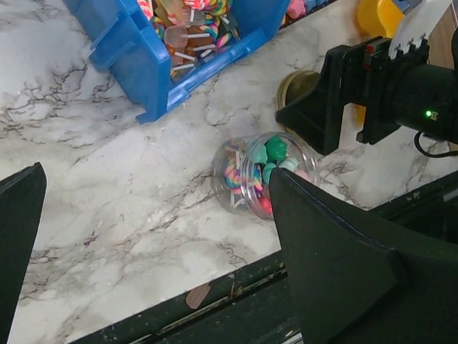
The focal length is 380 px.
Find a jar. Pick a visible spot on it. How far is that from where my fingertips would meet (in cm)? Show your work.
Where the fingertips would meet: pixel (156, 176), depth ≈ 14.9 cm
Jar: pixel (245, 161), depth ≈ 34.0 cm
Forward = object depth - fingertip depth = 34.0 - 14.9 = 19.1 cm
Right of the fingertips ≈ 7.0 cm
Down from the fingertips ≈ 1.1 cm
Total distance = sqrt(forward^2 + right^2 + down^2) = sqrt(19.1^2 + 7.0^2 + 1.1^2) = 20.4 cm
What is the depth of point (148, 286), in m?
0.343
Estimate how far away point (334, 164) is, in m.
0.455
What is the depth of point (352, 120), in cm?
47.4
